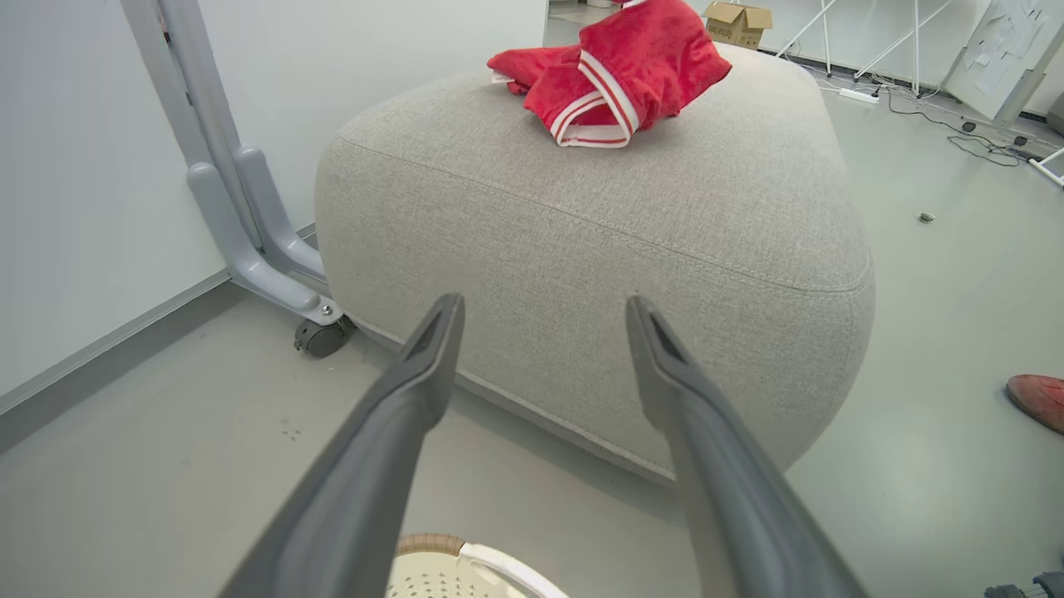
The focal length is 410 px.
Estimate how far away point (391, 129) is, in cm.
40.1
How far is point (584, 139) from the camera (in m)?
0.365
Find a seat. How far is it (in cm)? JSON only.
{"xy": [577, 266], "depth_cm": 32.0}
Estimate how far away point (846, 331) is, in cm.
28.5
